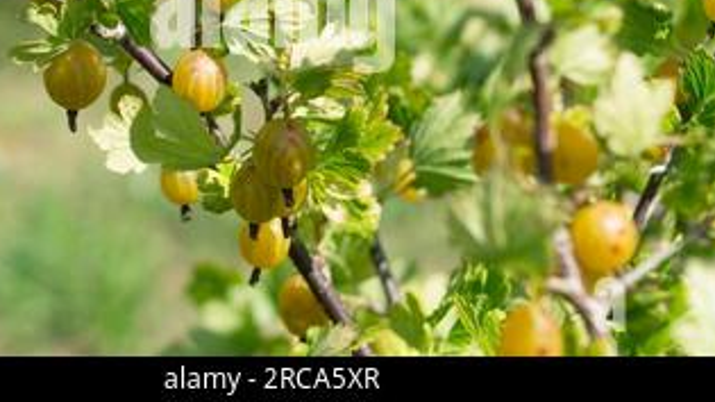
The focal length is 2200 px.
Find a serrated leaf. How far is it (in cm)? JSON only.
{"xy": [502, 225], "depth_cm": 54.1}
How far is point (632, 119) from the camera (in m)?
0.581
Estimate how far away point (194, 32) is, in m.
0.683
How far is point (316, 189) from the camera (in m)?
0.677
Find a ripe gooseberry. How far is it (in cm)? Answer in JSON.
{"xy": [76, 78], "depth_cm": 66.5}
